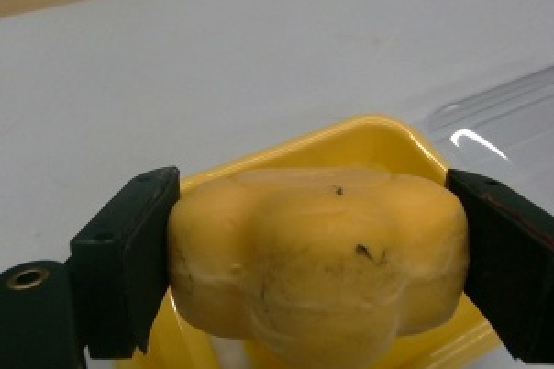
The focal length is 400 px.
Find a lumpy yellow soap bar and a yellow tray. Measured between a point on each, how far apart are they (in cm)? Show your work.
Lumpy yellow soap bar: pixel (318, 254), depth ≈ 6.5 cm
Yellow tray: pixel (369, 140), depth ≈ 16.7 cm
Difference in the image plane ≈ 4.2 cm
Depth difference = 16.7 − 6.5 = 10.2 cm
Straight-line distance = √(difference in the image plane² + depth difference²) = √(4.2² + 10.2²) = 11.0 cm
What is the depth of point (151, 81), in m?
0.228
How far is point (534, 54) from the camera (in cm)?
25.0
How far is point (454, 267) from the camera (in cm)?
7.8
